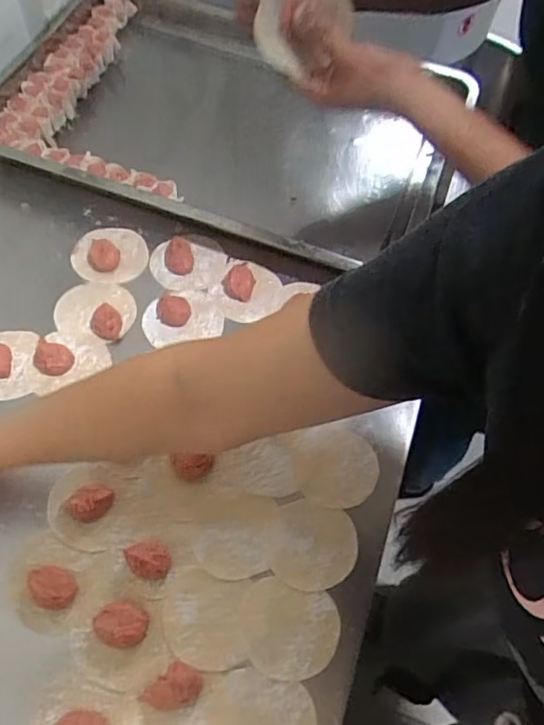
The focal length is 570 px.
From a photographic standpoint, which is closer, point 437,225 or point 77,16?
point 437,225

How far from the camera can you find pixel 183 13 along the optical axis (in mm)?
843

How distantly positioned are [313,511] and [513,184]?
379 mm

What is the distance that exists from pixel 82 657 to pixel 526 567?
38.1 cm

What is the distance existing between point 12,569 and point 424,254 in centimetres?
44.5

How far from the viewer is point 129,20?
86.4 centimetres

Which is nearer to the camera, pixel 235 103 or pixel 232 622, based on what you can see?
pixel 232 622

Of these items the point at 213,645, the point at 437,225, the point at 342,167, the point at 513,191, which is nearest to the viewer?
the point at 513,191

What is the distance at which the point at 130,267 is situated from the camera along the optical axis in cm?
65.7

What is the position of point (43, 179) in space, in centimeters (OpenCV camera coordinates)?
(-28.3, -22.7, 70.9)

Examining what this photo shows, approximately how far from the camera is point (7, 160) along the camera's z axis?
69.9cm

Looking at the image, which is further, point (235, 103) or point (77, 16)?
point (235, 103)

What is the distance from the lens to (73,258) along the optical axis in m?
0.659

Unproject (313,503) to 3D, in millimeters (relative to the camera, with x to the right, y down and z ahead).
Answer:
(40, 134, 543)

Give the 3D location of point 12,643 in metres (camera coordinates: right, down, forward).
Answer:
(-0.215, 0.233, 0.474)

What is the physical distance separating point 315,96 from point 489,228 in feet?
1.097

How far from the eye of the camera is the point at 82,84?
0.765m

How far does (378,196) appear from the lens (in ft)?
2.421

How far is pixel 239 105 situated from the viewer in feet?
3.381

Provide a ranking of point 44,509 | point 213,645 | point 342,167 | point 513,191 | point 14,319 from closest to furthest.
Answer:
point 513,191 → point 213,645 → point 44,509 → point 14,319 → point 342,167

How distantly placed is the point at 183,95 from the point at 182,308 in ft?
1.653

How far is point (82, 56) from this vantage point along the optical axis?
30.90 inches

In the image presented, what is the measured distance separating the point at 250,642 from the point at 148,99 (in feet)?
2.664
